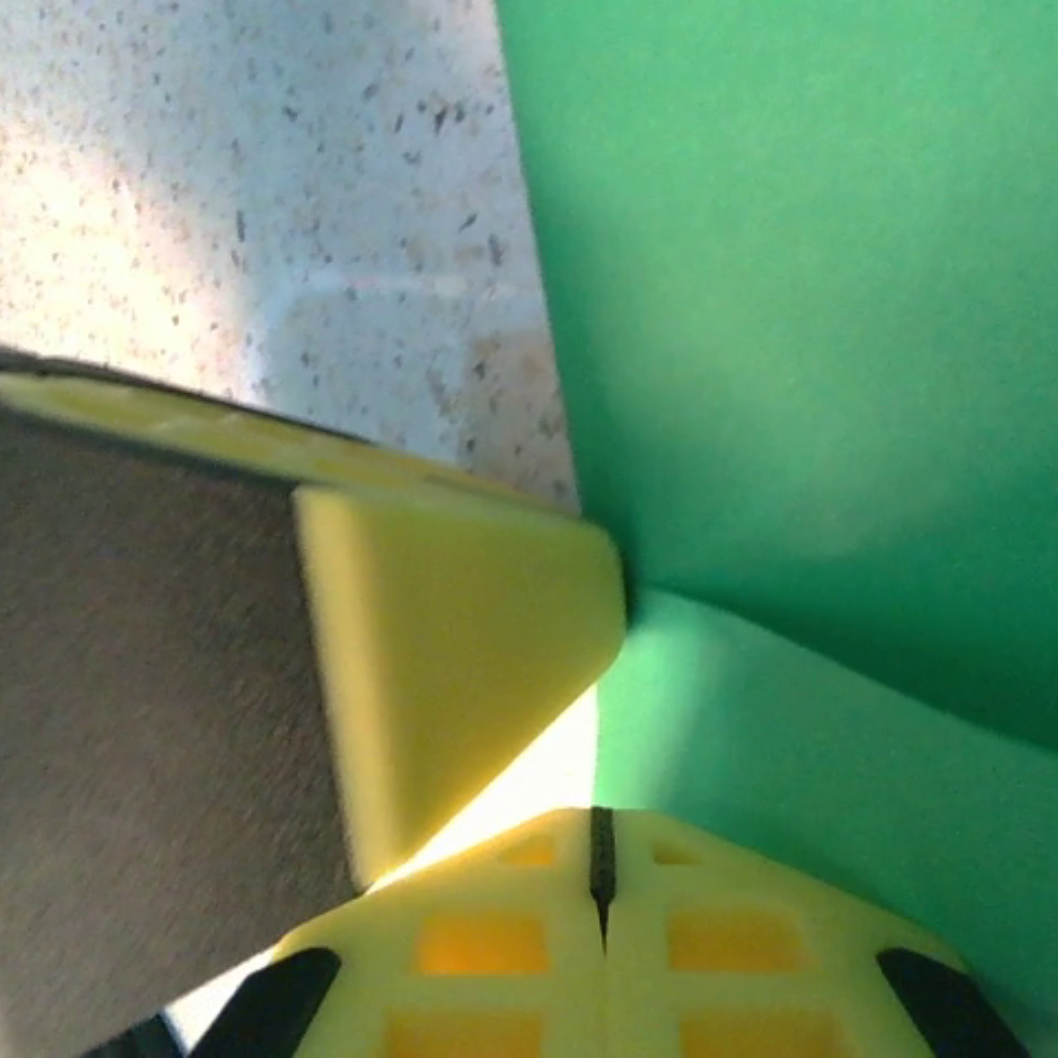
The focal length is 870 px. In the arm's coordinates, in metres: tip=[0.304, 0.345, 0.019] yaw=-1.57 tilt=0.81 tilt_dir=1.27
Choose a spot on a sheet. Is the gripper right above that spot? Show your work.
Sheet: pixel (942, 331)
Going straight down, the gripper lands at: (675, 816)
Gap right in the picture ~ 0.027 m
Gap up in the picture ~ 0.055 m
Picture right, in the arm's axes = (cos(yaw), sin(yaw)) = (cos(-1.57), sin(-1.57)) = (0.001, -1.000)
Picture up, in the arm's axes = (-sin(yaw), cos(yaw)) = (1.000, 0.001)
Move = gap right * picture right + gap up * picture up = 0.027 * (0.001, -1.000) + 0.055 * (1.000, 0.001) = (0.055, -0.027) m
Target = tip + move = (0.304, 0.345) + (0.055, -0.027) = (0.359, 0.318) m
Distance to move = sqrt(0.055**2 + (-0.027)**2) = 0.061 m
Lined up (within 0.02 m)? 0.061 >= 0.02, so no
